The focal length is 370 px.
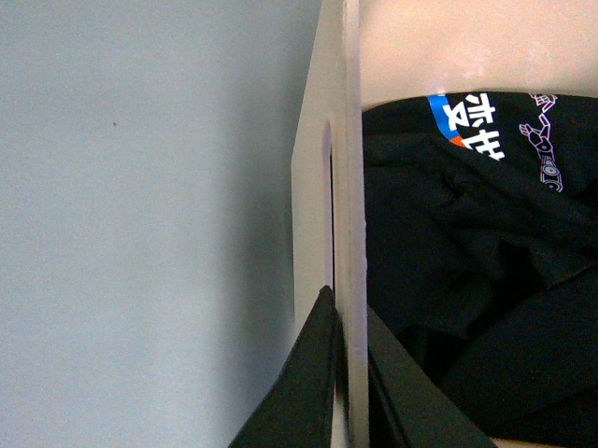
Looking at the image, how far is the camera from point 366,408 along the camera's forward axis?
0.229 ft

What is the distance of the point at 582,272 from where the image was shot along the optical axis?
0.253 meters

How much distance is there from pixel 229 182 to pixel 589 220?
285 millimetres

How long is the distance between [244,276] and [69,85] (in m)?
0.246

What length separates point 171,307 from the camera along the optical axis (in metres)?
0.332

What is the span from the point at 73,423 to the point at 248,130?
0.983 ft

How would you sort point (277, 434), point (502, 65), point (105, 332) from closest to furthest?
1. point (277, 434)
2. point (502, 65)
3. point (105, 332)

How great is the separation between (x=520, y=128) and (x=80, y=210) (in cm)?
37.4

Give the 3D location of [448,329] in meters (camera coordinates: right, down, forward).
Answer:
(0.103, 0.069, 0.253)

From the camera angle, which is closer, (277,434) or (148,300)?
(277,434)

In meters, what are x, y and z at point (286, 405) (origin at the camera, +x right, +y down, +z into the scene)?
(-0.002, 0.029, 0.061)

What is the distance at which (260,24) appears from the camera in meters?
0.362

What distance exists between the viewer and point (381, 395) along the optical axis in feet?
0.213

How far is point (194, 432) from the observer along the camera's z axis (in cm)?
31.8

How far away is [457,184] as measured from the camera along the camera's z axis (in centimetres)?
27.3

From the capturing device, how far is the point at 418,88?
263mm

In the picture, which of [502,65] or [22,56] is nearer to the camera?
[502,65]

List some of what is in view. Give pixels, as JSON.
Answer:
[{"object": "rim wall", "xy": [350, 187]}]
